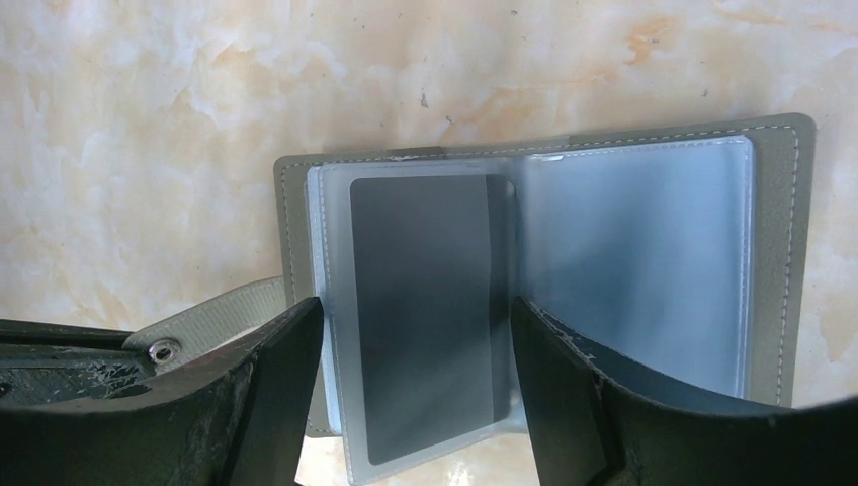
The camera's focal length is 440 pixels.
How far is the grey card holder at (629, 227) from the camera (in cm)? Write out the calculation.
Actual span ≈ 13.9 cm
Edge pixels: (325, 319), (801, 279)
Span in the image = √((801 - 325)² + (319 - 279)²) = 478 px
Distance = focal length · actual span / span in the image = 440 · 13.9 / 478 = 12.8 cm
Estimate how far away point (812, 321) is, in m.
0.126
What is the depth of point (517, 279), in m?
0.145
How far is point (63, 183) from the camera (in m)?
0.226
